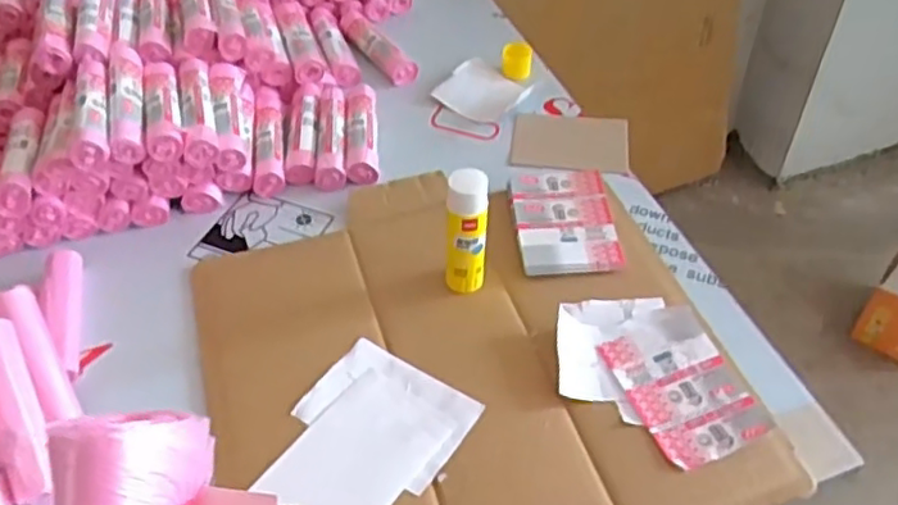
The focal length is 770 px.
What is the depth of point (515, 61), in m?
0.791
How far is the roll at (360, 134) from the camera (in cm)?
73.0
